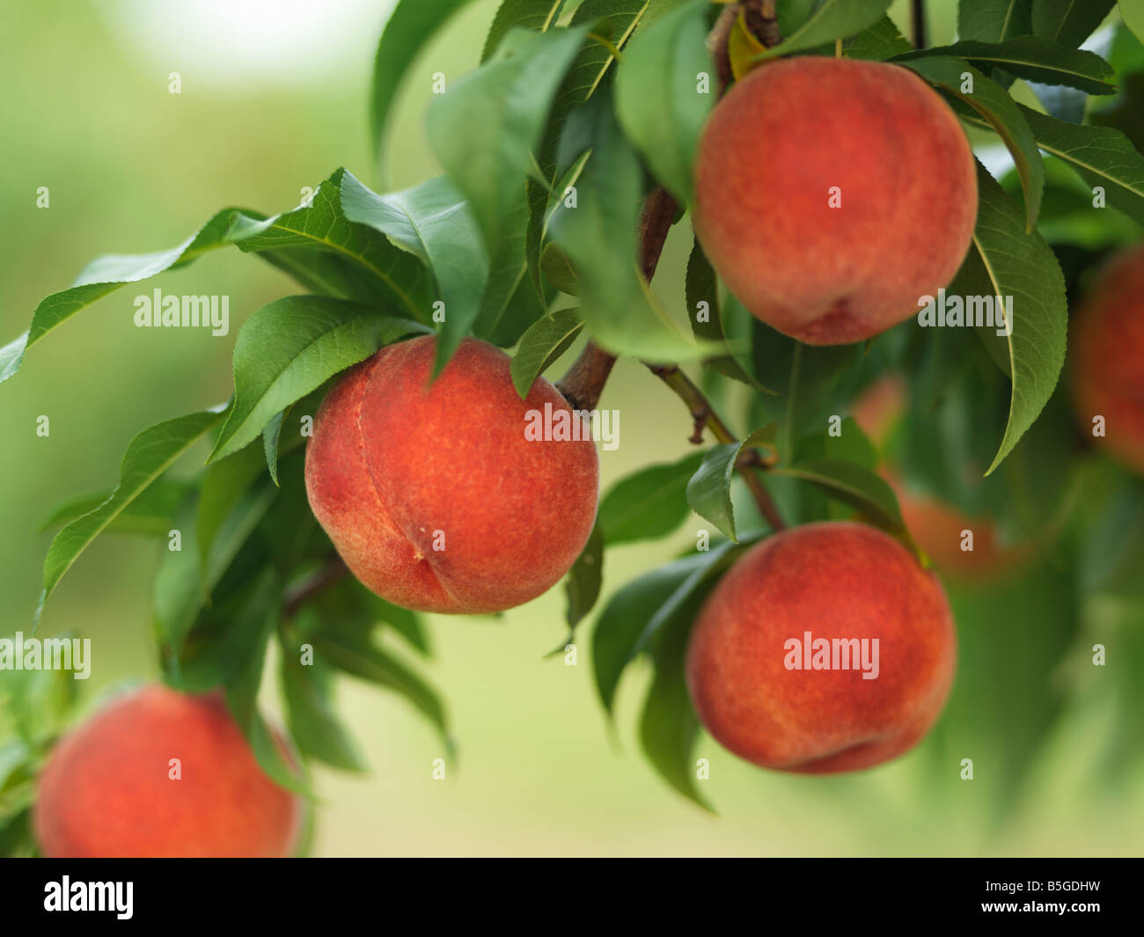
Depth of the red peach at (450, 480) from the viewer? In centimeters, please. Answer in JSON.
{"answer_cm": 41.4}
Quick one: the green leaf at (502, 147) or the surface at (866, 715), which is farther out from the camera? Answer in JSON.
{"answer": "surface at (866, 715)"}
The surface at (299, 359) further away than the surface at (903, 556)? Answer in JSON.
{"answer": false}
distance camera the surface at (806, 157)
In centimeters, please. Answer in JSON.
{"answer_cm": 37.8}
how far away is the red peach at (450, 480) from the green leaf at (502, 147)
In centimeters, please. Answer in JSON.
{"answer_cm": 10.0}
